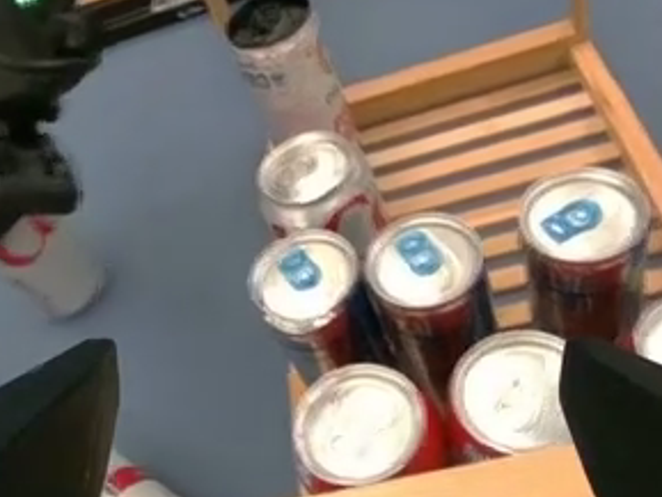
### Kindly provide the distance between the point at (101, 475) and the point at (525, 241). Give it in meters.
0.268 m

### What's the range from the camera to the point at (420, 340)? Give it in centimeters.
33.2 cm

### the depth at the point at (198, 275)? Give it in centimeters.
55.6 cm

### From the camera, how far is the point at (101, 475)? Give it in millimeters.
96 mm

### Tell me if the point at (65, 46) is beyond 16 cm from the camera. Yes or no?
yes

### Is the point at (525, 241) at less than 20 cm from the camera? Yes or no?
no

